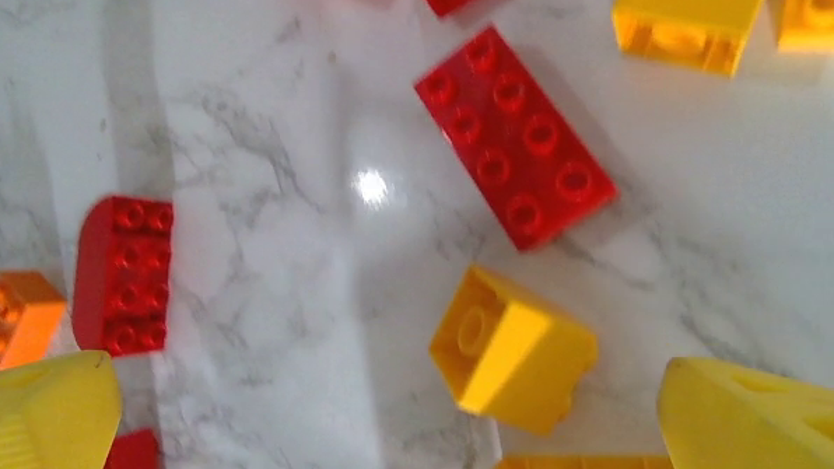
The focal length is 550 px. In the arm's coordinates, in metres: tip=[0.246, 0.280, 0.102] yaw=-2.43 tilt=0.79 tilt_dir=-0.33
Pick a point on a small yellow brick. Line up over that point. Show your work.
Small yellow brick: pixel (512, 356)
Where the gripper would land: (489, 354)
Offset right in the image ≈ 0.005 m
Offset up in the image ≈ 0.000 m
Image right, in the arm's axes = (cos(yaw), sin(yaw)) = (cos(-2.43), sin(-2.43)) = (-0.757, -0.653)
Image up, in the arm's axes = (-sin(yaw), cos(yaw)) = (0.653, -0.757)
Move = offset right × image right + offset up × image up = 0.005 × (-0.757, -0.653) + 0.000 × (0.653, -0.757) = (-0.004, -0.003) m
New position = tip + move = (0.246, 0.280) + (-0.004, -0.003) = (0.242, 0.277) m
Distance to move = √((-0.004)² + (-0.003)²) = 0.005 m
Lined up to begin with (within 0.02 m)? 0.005 < 0.02, so yes
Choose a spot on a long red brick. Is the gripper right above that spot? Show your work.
Long red brick: pixel (515, 140)
Where the gripper would land: (489, 354)
Offset right in the image ≈ 0.008 m
Offset up in the image ≈ 0.058 m
Image right, in the arm's axes = (cos(yaw), sin(yaw)) = (cos(-2.43), sin(-2.43)) = (-0.757, -0.653)
Image up, in the arm's axes = (-sin(yaw), cos(yaw)) = (0.653, -0.757)
Move = offset right × image right + offset up × image up = 0.008 × (-0.757, -0.653) + 0.058 × (0.653, -0.757) = (0.032, -0.049) m
New position = tip + move = (0.246, 0.280) + (0.032, -0.049) = (0.278, 0.231) m
Distance to move = √(0.032² + (-0.049)²) = 0.059 m
Lined up (within 0.02 m)? 0.059 ≥ 0.02, so no
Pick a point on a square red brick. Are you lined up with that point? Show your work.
Square red brick: pixel (122, 272)
Where the gripper would land: (489, 354)
Offset right in the image ≈ -0.149 m
Offset up in the image ≈ 0.024 m
Image right, in the arm's axes = (cos(yaw), sin(yaw)) = (cos(-2.43), sin(-2.43)) = (-0.757, -0.653)
Image up, in the arm's axes = (-sin(yaw), cos(yaw)) = (0.653, -0.757)
Move = offset right × image right + offset up × image up = -0.149 × (-0.757, -0.653) + 0.024 × (0.653, -0.757) = (0.128, 0.079) m
New position = tip + move = (0.246, 0.280) + (0.128, 0.079) = (0.374, 0.359) m
Distance to move = √(0.128² + 0.079²) = 0.150 m
Lined up (within 0.02 m)? 0.150 ≥ 0.02, so no
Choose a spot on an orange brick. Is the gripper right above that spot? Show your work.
Orange brick: pixel (9, 321)
Where the gripper would land: (489, 354)
Offset right in the image ≈ -0.225 m
Offset up in the image ≈ 0.004 m
Image right, in the arm's axes = (cos(yaw), sin(yaw)) = (cos(-2.43), sin(-2.43)) = (-0.757, -0.653)
Image up, in the arm's axes = (-sin(yaw), cos(yaw)) = (0.653, -0.757)
Move = offset right × image right + offset up × image up = -0.225 × (-0.757, -0.653) + 0.004 × (0.653, -0.757) = (0.173, 0.144) m
New position = tip + move = (0.246, 0.280) + (0.173, 0.144) = (0.419, 0.424) m
Distance to move = √(0.173² + 0.144²) = 0.225 m
Lined up (within 0.02 m)? 0.225 ≥ 0.02, so no
